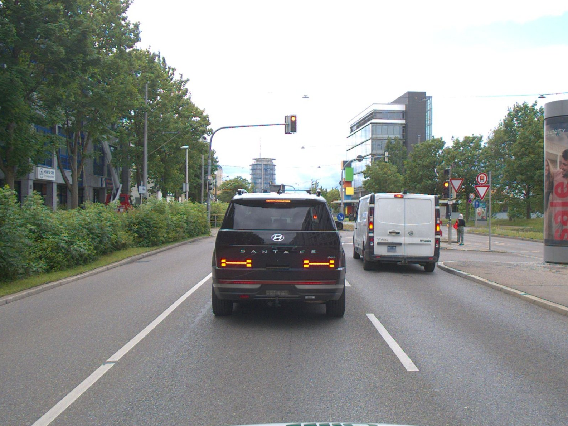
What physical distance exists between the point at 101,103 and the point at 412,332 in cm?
2757

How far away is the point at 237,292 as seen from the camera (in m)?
7.39

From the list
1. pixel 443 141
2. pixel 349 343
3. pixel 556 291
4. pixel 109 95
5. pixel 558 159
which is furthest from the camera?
pixel 443 141

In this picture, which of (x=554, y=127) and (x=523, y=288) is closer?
(x=523, y=288)

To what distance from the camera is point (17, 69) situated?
70.6 ft

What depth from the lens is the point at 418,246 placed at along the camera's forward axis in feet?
46.6

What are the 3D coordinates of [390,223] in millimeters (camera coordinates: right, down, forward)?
(2642, 246, 14253)

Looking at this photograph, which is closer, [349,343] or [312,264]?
[349,343]

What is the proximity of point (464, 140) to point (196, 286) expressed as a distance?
57123 mm

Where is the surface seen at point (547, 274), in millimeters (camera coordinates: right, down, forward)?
(6299, 1389, 13650)

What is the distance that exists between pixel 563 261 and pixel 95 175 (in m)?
38.9

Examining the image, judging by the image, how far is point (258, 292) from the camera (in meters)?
7.29

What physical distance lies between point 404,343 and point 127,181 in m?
54.1

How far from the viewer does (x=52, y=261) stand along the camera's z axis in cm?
1369

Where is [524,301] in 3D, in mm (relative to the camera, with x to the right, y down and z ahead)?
(4181, 1461, 9925)

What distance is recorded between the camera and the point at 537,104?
65.9 meters

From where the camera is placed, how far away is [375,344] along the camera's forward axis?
6.74 meters

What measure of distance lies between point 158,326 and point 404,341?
3181 millimetres

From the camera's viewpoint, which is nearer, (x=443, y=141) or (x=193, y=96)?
(x=193, y=96)

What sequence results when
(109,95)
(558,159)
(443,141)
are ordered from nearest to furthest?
(558,159) < (109,95) < (443,141)

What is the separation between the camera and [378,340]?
700 cm

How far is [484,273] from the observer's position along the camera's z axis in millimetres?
13496

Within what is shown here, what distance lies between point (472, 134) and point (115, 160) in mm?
39662
